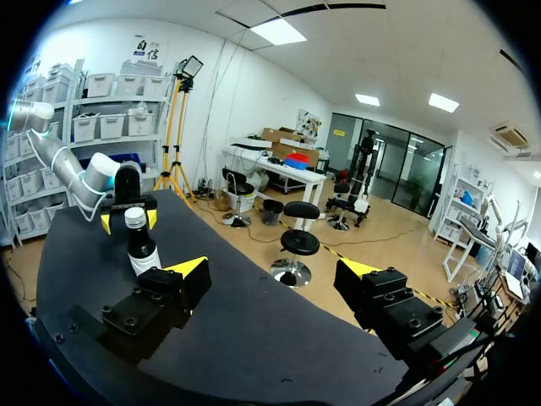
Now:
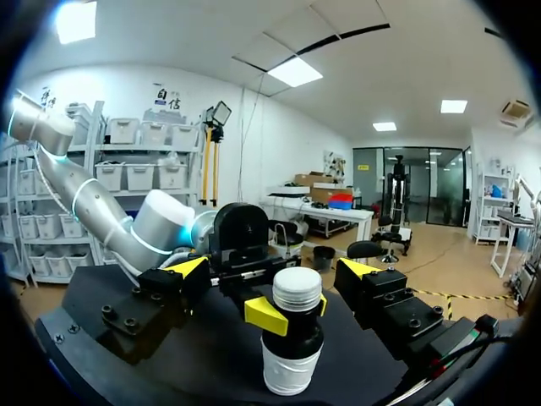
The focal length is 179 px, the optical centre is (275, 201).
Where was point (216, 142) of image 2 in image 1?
[186, 92]
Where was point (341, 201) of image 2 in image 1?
[297, 161]
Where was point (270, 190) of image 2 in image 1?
[234, 140]
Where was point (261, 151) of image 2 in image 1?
[232, 102]
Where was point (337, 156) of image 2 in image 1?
[313, 116]
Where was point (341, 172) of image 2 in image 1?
[315, 133]
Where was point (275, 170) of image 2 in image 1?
[243, 121]
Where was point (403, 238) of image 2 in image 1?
[357, 209]
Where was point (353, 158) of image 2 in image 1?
[331, 122]
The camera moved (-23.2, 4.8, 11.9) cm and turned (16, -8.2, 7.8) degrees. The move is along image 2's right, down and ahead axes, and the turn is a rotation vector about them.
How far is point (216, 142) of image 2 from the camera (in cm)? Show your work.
In image 1: (186, 92)
Lens distortion: too large to triangulate
Depth: about 187.5 cm
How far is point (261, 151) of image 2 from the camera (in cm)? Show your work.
In image 1: (232, 102)
Lens distortion: too large to triangulate
Depth: about 277.5 cm
